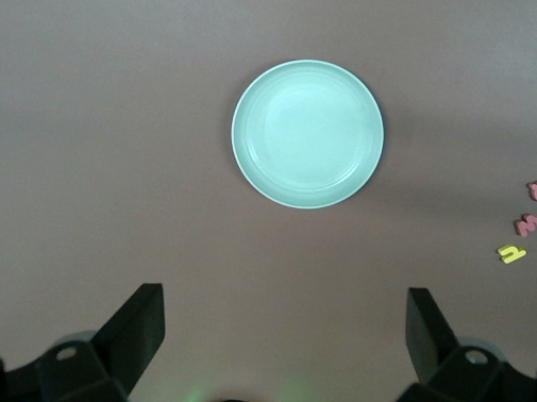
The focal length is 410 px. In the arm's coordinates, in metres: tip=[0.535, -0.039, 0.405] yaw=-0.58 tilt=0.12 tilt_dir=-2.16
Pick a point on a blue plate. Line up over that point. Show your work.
Blue plate: at (307, 135)
Where the gripper would land: (305, 136)
Offset right in the image: about 0.004 m
Offset up in the image: about 0.001 m
Image right, in the arm's axes = (cos(yaw), sin(yaw)) = (cos(-0.58), sin(-0.58)) = (0.836, -0.548)
Image up, in the arm's axes = (-sin(yaw), cos(yaw)) = (0.548, 0.836)
Move = offset right * image right + offset up * image up = 0.004 * (0.836, -0.548) + 0.001 * (0.548, 0.836) = (0.004, -0.001) m
Goal = tip + move = (0.535, -0.039) + (0.004, -0.001) = (0.539, -0.040) m
Length of the move = sqrt(0.004^2 + (-0.001)^2) = 0.004 m
Lined up before the move (within 0.02 m)? 0.004 < 0.02, so yes
